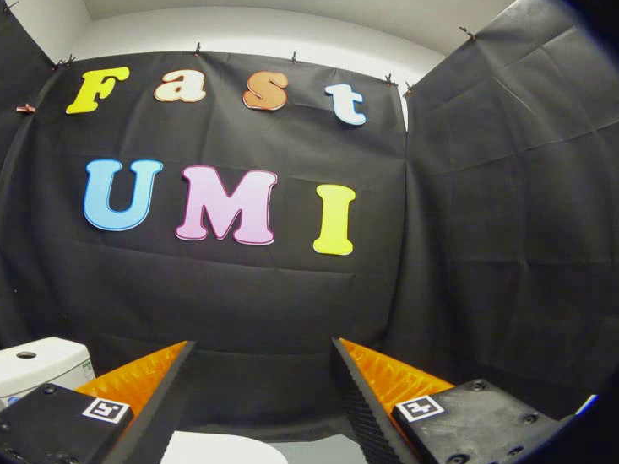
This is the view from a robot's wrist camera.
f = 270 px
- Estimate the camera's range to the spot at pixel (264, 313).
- Around 933 millimeters
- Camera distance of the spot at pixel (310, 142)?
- Around 1059 millimeters
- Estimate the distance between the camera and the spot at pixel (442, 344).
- Around 769 millimeters
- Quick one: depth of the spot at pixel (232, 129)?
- Around 984 millimeters
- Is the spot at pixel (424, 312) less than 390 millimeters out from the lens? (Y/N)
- N
